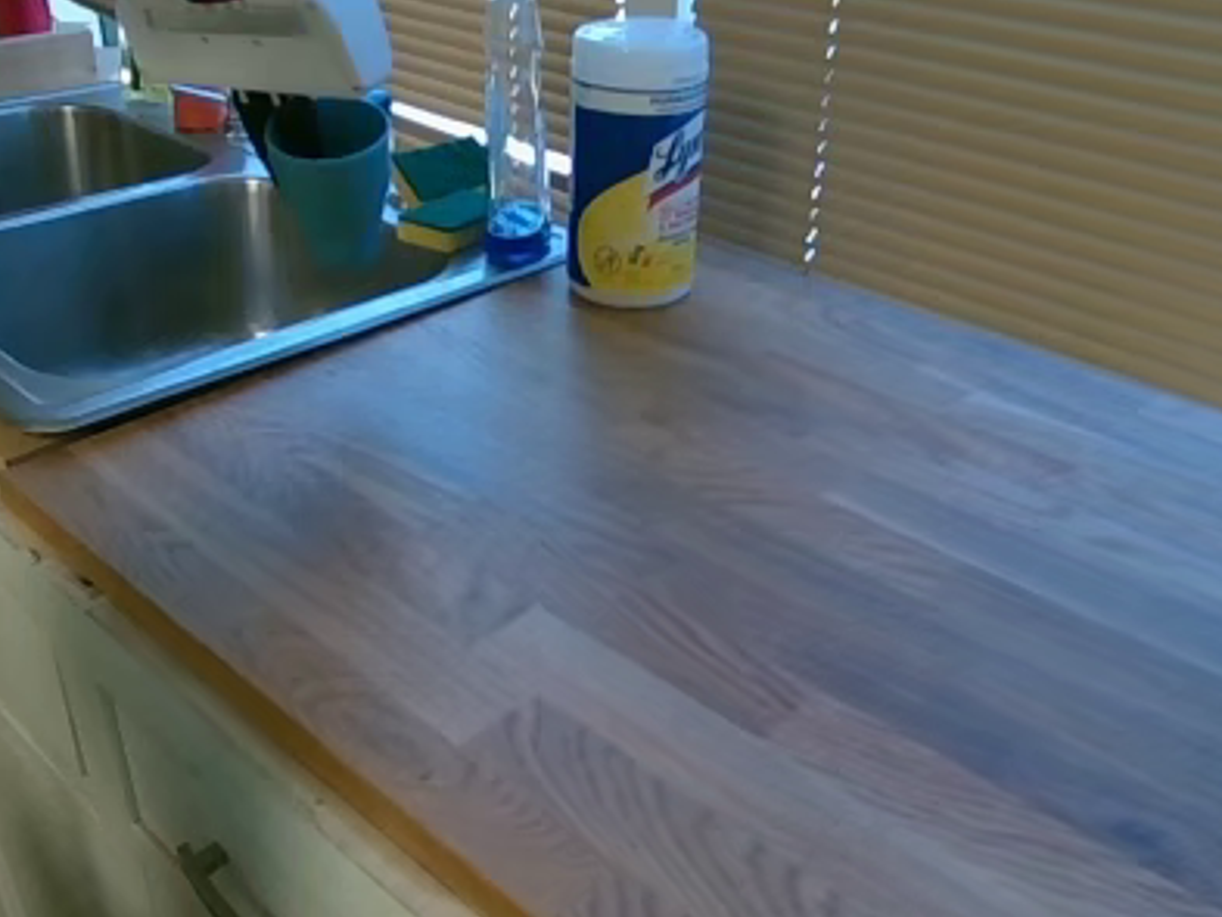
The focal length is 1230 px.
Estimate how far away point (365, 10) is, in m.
0.753
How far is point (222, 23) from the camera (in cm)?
79.2
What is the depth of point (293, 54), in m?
0.774
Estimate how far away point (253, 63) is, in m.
0.798
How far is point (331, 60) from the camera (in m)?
0.761
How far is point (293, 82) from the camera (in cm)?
79.1
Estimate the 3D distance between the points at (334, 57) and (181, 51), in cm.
13.4
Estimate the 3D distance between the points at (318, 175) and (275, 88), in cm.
7.6
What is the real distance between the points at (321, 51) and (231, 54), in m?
0.079
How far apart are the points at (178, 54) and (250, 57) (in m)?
0.066
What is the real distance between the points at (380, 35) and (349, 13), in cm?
2.9
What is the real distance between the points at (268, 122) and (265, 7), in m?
0.092
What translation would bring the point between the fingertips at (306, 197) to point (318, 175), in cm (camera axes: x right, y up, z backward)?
1.1, 1.2, 1.3
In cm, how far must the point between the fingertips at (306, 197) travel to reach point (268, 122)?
6.3
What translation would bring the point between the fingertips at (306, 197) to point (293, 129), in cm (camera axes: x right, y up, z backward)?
0.2, 3.3, 5.5
